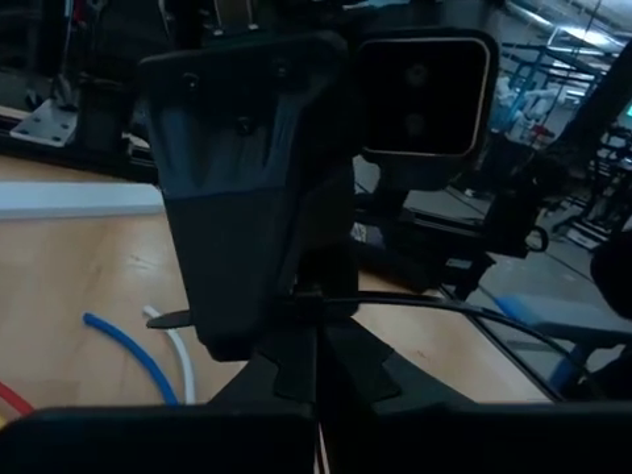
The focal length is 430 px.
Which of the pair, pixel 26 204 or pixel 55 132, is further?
pixel 55 132

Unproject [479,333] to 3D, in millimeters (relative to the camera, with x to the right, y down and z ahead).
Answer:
(149, 89, 405)

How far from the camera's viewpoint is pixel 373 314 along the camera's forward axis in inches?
14.47

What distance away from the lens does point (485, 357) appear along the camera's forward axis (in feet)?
1.212

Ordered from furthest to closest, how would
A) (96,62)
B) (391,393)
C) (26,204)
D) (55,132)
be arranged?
1. (55,132)
2. (96,62)
3. (26,204)
4. (391,393)

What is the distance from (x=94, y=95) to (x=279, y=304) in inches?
15.69

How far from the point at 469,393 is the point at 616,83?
0.540 m

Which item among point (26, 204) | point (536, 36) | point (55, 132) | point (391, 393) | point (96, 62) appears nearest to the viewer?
point (391, 393)

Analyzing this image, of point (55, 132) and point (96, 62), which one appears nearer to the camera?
point (96, 62)

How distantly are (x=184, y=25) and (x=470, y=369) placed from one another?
1.046 ft

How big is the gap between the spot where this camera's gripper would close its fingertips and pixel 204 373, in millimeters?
152

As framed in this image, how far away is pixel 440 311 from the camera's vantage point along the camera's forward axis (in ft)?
1.381

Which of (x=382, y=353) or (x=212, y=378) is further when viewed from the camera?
(x=212, y=378)

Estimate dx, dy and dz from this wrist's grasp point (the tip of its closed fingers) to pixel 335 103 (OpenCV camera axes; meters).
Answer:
(0.005, -0.057, 0.009)

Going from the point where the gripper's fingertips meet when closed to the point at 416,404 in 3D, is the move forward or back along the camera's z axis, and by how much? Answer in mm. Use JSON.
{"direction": "back", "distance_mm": 52}

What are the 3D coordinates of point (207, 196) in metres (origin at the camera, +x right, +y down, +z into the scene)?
(-0.028, -0.010, 0.109)

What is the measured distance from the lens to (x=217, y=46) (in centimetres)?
11.4

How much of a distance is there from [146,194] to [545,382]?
0.391 metres

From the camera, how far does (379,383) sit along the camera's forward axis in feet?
0.211

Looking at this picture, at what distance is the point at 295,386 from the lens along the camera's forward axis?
62 millimetres

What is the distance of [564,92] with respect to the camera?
155.21 inches

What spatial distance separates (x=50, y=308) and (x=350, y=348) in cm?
22.6

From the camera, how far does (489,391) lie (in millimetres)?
323

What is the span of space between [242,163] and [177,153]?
19 millimetres

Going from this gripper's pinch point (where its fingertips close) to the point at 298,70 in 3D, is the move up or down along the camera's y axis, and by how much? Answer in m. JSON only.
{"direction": "up", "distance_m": 0.064}

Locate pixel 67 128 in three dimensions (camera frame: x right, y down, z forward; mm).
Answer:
(-276, -121, 448)

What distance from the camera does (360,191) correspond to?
0.536 m
